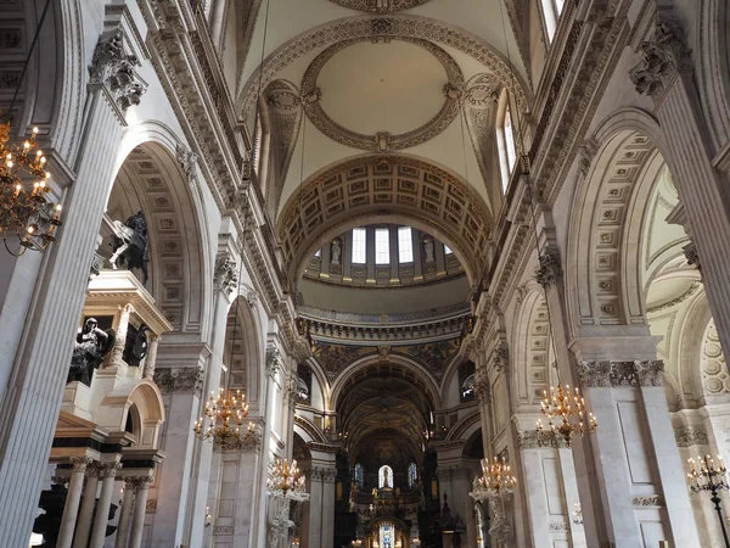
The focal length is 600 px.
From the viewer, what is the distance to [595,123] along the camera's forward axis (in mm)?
11266

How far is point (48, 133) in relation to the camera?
7.02m

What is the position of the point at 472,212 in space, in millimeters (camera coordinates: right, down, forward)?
(4164, -2376, 23125)

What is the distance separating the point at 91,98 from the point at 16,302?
9.79 feet

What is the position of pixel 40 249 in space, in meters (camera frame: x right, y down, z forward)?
(-2.91, -0.22, 5.38)

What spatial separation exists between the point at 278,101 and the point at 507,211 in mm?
8975

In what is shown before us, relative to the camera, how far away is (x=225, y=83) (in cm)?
1421

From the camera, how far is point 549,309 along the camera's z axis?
1388 centimetres

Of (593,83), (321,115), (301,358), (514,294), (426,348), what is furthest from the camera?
(426,348)

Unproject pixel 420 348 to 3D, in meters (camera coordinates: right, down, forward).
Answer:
(3.45, 4.66, 37.22)

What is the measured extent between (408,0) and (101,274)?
1253 centimetres

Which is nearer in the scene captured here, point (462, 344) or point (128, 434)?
point (128, 434)

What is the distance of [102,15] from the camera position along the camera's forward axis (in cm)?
823

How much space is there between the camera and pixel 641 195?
12.1m

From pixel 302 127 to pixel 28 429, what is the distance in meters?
17.5

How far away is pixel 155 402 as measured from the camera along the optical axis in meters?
10.3

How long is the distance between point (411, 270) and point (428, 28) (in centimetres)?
2196

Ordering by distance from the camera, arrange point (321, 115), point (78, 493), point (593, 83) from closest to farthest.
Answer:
point (78, 493) < point (593, 83) < point (321, 115)

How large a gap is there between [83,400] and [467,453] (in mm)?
30725

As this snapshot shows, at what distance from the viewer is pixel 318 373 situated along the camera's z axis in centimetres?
3666

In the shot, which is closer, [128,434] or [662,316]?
[128,434]

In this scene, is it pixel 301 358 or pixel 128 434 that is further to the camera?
pixel 301 358

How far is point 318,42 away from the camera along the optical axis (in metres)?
17.8
